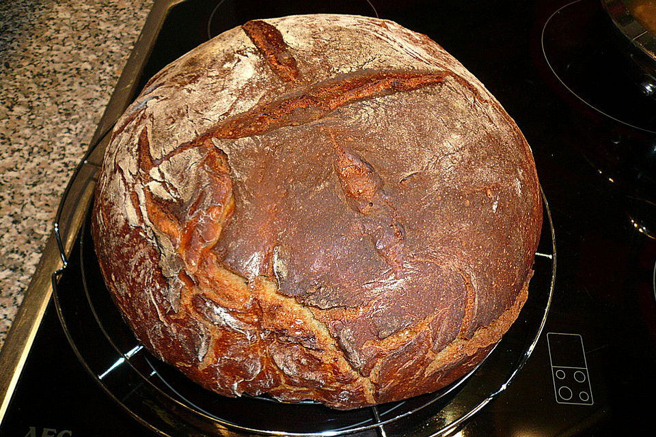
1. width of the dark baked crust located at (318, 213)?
28 centimetres
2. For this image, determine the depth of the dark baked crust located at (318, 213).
45 centimetres
